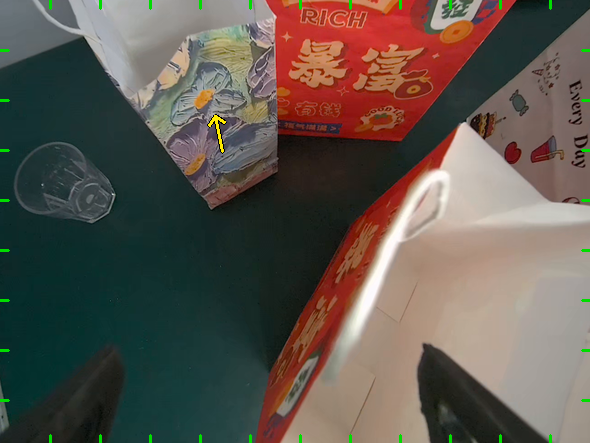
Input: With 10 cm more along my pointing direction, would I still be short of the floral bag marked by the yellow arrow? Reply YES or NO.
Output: YES
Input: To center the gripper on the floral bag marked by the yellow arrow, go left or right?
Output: left
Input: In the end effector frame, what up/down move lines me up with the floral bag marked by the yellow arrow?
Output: up 2.1 cm
